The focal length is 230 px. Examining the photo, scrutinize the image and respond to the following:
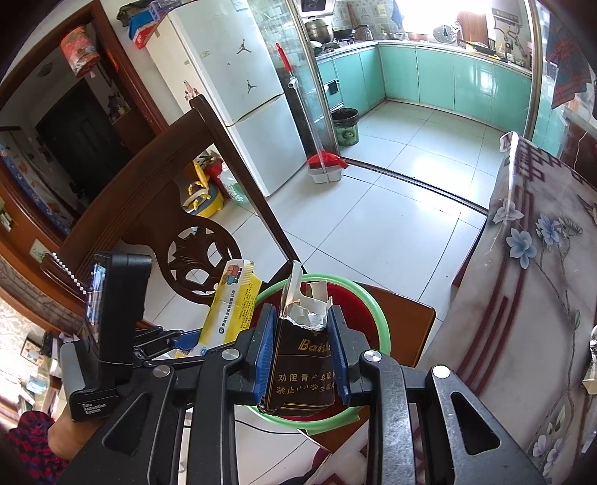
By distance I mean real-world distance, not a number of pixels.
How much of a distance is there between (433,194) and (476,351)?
128.5cm

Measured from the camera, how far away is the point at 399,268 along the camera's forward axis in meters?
1.021

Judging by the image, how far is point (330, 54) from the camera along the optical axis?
1.306 m

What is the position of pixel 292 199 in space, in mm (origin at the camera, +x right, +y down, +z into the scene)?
(-44, -353, 1511)

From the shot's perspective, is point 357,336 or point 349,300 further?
point 349,300

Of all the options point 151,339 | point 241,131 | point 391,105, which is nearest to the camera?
point 151,339

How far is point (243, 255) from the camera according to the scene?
53.74 inches

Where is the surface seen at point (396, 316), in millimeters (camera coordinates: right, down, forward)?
(238, 157, 512)

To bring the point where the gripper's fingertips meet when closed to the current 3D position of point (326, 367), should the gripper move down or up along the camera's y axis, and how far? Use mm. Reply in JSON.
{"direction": "down", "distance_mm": 22}

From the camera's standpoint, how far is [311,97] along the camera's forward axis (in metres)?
1.291

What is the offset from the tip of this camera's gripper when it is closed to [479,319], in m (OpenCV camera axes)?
(0.194, 0.037, 0.056)

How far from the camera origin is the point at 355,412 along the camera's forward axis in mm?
236

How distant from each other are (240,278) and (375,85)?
2583 millimetres

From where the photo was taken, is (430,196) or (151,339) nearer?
(151,339)

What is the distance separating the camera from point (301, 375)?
0.100m

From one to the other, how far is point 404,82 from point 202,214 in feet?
7.921

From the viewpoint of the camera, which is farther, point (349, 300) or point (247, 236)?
point (247, 236)

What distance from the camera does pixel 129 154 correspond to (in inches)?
77.49

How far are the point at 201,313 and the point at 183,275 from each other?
0.916m

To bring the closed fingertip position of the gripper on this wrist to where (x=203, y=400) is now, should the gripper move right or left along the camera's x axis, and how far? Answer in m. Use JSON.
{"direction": "left", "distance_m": 0.029}

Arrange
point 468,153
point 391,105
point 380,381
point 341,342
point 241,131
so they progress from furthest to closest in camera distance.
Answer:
point 391,105, point 468,153, point 241,131, point 341,342, point 380,381

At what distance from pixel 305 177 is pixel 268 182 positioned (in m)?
0.277

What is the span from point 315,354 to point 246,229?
1434 millimetres

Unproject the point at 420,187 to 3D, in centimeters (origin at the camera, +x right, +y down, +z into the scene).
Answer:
(75.9, -40.5, 125.9)

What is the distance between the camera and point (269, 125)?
1.302 meters

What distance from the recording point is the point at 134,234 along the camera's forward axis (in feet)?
1.044

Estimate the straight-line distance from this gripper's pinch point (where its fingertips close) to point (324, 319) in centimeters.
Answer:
1.8
